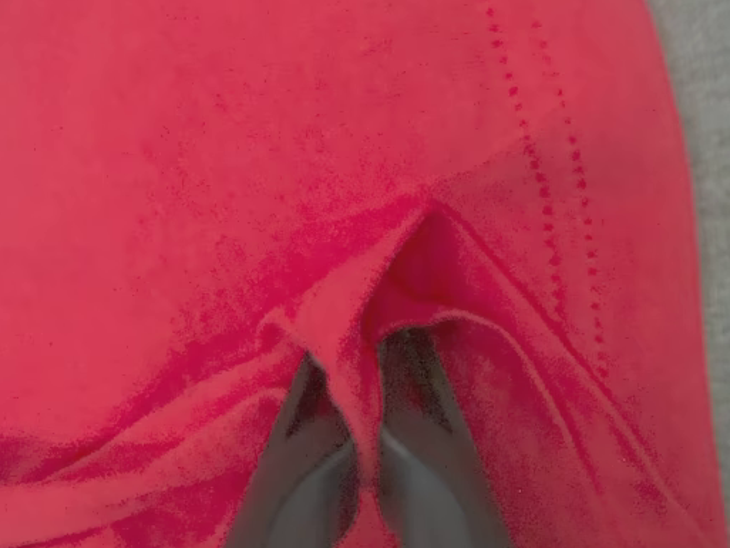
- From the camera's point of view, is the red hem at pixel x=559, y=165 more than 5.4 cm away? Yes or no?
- Yes.
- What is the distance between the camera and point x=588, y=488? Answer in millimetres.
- 85 mm.
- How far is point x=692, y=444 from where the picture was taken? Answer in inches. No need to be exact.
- About 3 in from the camera.
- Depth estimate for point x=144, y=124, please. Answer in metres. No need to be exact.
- 0.11 m or so.
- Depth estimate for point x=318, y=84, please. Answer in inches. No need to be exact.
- 4 in from the camera.
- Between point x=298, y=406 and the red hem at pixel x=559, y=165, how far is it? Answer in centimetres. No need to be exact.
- About 4 cm, straight-line.
